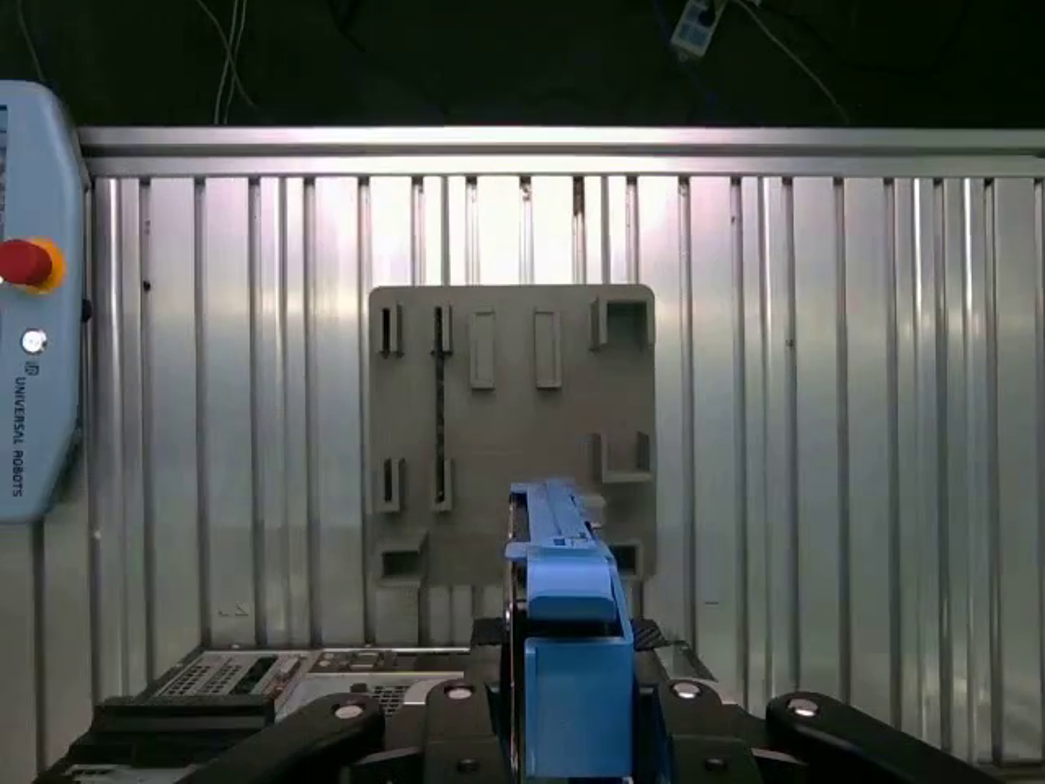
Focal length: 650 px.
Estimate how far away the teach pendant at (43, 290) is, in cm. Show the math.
Real span ≈ 28.9 cm
Edges: (43, 87), (43, 513)
Apparent span = 513 - 87 = 426 px
Distance = focal length × real span / apparent span = 650 × 28.9 / 426 = 44.1 cm
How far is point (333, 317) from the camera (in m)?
0.477
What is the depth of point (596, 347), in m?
0.455
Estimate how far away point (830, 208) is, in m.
0.493
